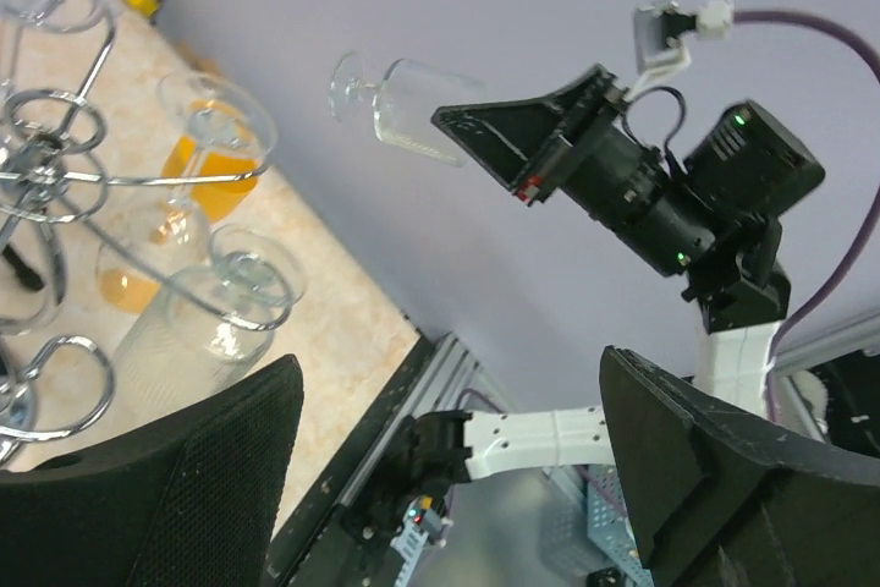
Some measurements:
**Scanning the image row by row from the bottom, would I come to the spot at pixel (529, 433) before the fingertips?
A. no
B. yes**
B

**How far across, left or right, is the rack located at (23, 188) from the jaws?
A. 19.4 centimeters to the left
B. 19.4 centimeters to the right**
A

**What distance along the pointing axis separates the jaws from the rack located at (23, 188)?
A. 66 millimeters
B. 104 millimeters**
B

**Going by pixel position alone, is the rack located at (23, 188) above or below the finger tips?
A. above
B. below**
A

